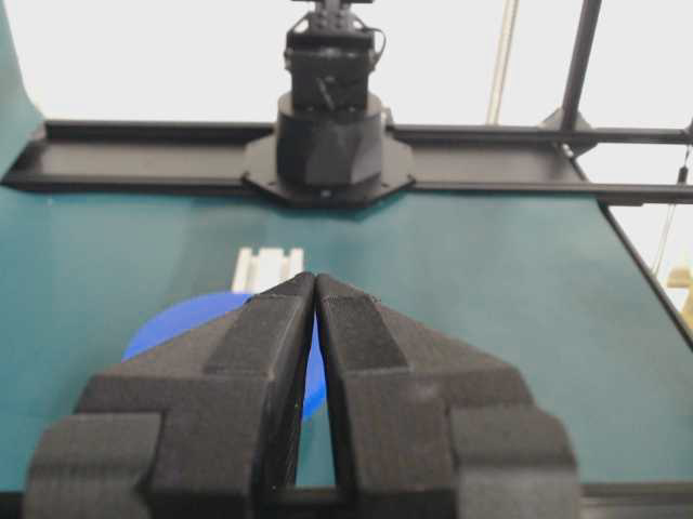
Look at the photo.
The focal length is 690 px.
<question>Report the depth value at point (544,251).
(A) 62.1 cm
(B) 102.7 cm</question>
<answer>A</answer>
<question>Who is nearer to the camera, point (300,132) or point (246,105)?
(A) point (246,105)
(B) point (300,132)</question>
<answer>B</answer>
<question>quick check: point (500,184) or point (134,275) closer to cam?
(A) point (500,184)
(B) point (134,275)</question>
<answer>B</answer>
